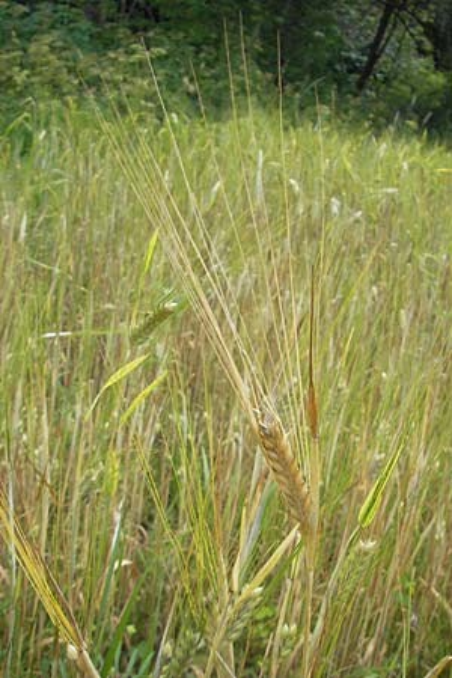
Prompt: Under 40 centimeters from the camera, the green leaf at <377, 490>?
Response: no

